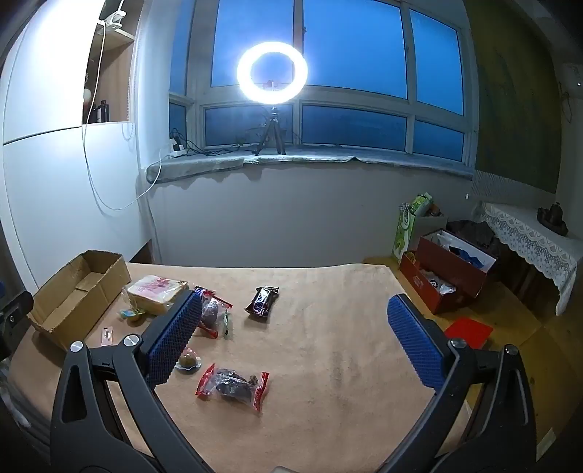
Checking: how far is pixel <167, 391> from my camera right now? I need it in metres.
Approximately 0.197 m.
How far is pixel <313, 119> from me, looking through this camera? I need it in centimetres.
The camera is 144.7 cm from pixel <313, 119>.
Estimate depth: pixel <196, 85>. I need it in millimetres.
I'd estimate 1228 mm.
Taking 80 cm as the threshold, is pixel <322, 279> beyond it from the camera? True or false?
false
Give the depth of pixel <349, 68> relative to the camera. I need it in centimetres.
Maybe 130.6 cm.
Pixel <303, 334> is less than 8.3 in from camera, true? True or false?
false
